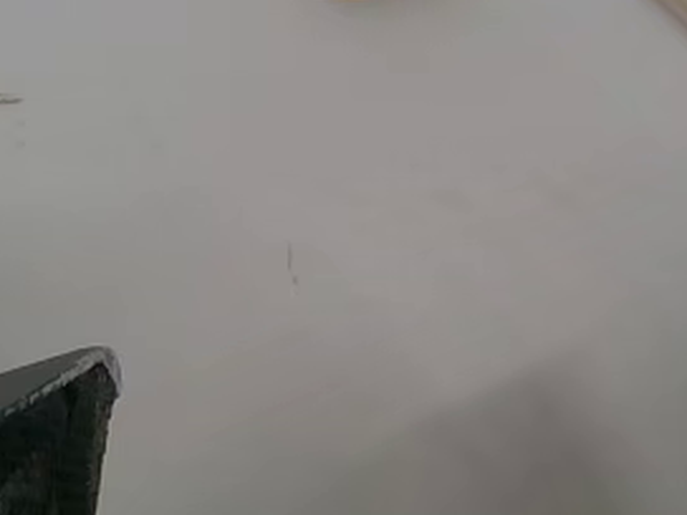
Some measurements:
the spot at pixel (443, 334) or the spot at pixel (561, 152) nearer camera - the spot at pixel (443, 334)
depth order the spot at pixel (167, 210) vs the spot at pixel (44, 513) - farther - the spot at pixel (167, 210)
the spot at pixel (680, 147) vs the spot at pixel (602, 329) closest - the spot at pixel (602, 329)
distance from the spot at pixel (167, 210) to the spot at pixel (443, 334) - 1.7in
